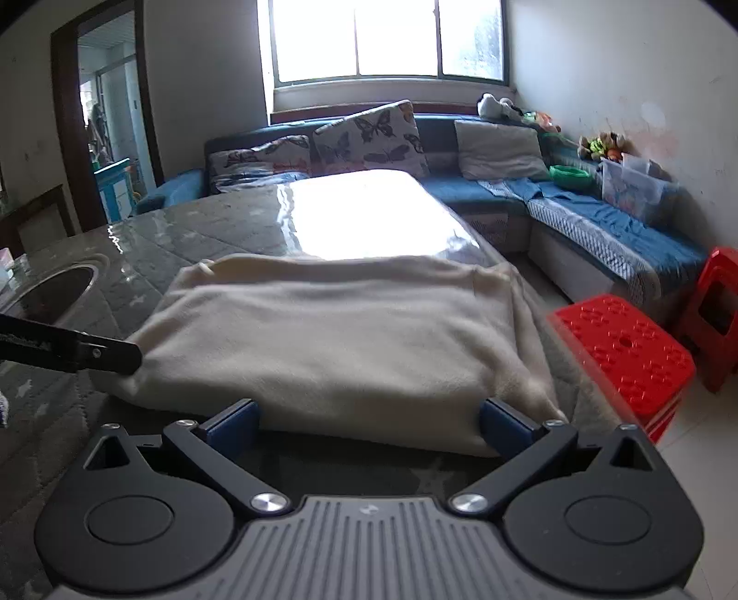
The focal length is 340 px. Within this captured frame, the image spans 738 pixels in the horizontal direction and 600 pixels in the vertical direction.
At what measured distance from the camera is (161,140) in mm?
1670

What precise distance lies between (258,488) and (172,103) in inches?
92.44

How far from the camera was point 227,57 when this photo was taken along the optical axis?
58.06 inches

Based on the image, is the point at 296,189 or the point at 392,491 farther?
the point at 296,189

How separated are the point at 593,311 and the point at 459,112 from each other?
2.272m

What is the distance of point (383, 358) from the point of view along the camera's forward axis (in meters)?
0.160

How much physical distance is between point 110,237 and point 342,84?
2355 mm

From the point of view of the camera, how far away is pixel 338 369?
0.511 feet

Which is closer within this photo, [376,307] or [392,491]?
[392,491]

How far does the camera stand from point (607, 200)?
4.674ft

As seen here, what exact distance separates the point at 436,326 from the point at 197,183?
185.3cm

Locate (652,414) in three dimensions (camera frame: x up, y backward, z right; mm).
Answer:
(-133, -350, 404)

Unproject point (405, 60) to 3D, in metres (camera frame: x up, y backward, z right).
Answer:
(2.094, -2.186, 0.302)

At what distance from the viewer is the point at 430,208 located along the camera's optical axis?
16.47 inches

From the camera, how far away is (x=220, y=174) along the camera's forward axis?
5.461 ft

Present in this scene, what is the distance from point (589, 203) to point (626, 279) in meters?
0.685

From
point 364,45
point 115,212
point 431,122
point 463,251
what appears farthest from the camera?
point 115,212

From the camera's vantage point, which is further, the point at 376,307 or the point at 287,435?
the point at 376,307

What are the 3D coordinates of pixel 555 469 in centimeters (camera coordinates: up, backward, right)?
(-3.7, -7.1, 4.7)

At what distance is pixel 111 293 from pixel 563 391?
1.356 feet

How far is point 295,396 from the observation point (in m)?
0.144

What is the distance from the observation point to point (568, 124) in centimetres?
182.4

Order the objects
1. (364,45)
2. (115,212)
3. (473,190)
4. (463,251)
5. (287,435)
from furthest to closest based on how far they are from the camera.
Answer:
(115,212)
(364,45)
(473,190)
(463,251)
(287,435)
